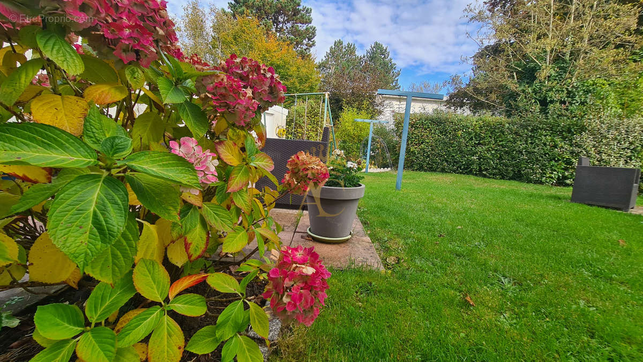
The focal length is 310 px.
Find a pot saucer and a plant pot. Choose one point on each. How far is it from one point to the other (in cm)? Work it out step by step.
Pot saucer: pixel (328, 239), depth ≈ 172.1 cm
Plant pot: pixel (332, 212), depth ≈ 169.9 cm
Offset across the image ≈ 15.5 cm
Depth offset = 172.1 - 169.9 = 2.2 cm
Straight-line distance = √(offset across the image² + depth offset²) = √(15.5² + 2.2²) = 15.7 cm
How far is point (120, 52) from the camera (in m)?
0.651
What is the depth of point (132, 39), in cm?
65.1
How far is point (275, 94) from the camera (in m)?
0.858
